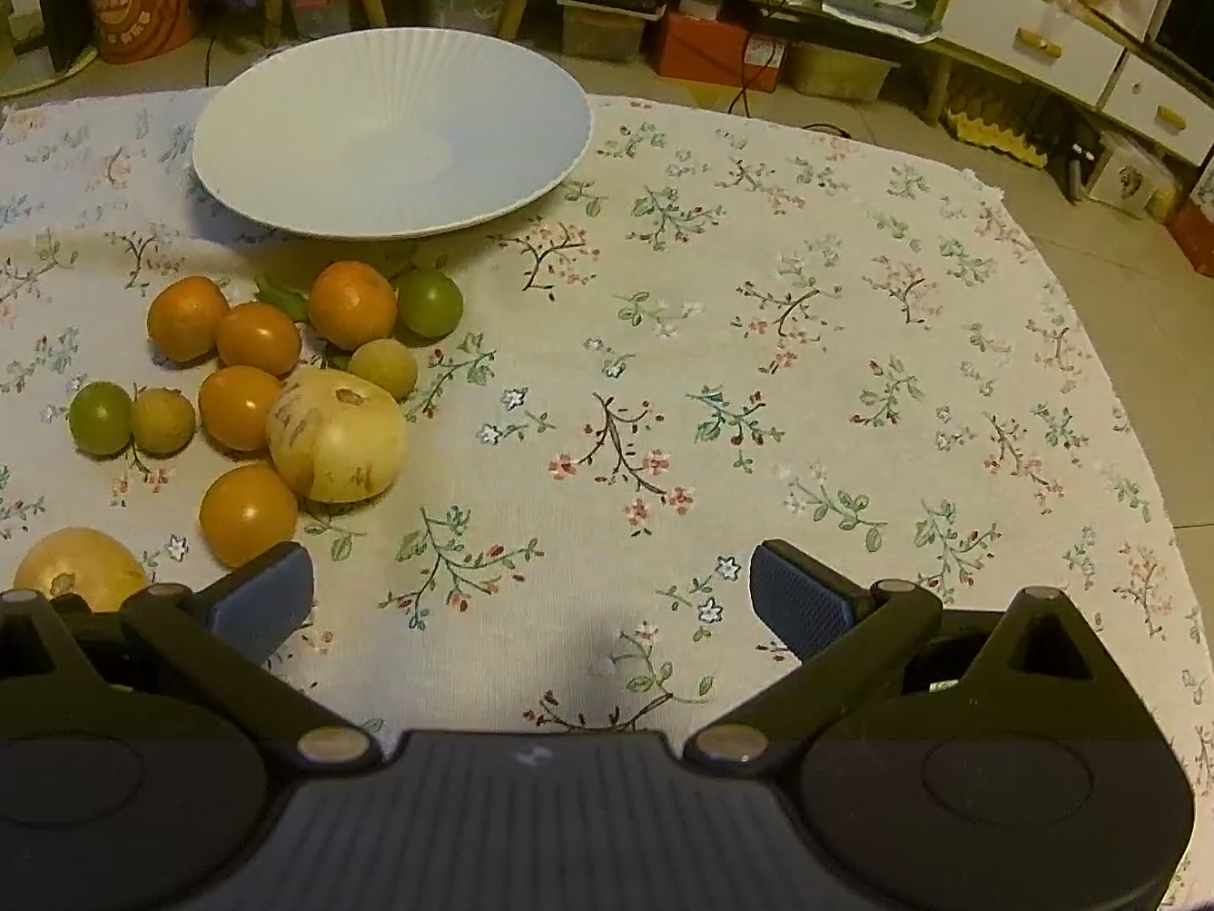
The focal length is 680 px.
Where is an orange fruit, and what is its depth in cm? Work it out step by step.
Location: (352, 301)
Edges: (352, 261), (352, 351)
Size in the image = 351 - 261 = 90 px
Actual size ~ 3.7 cm
Distance = focal length * actual size / size in the image = 680 * 3.7 / 90 = 28.0 cm
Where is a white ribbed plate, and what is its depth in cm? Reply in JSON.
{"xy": [382, 132], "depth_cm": 36.8}
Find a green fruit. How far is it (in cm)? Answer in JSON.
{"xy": [100, 415], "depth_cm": 22.5}
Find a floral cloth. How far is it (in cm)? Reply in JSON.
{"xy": [745, 333], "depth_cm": 29.1}
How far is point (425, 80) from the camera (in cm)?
38.0
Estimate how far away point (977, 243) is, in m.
0.369
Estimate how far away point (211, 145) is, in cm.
30.3
